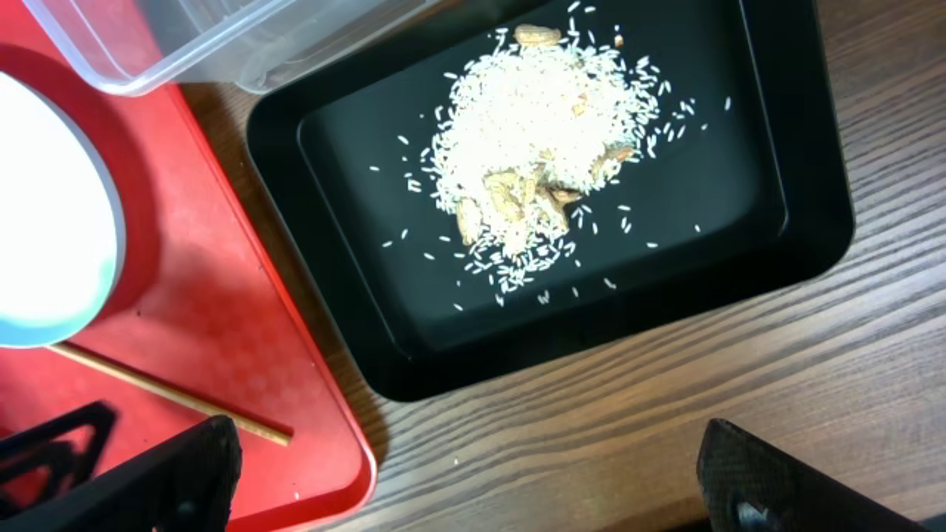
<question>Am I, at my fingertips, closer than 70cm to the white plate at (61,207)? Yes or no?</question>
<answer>yes</answer>
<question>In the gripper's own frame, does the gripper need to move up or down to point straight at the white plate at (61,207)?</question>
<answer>down</answer>
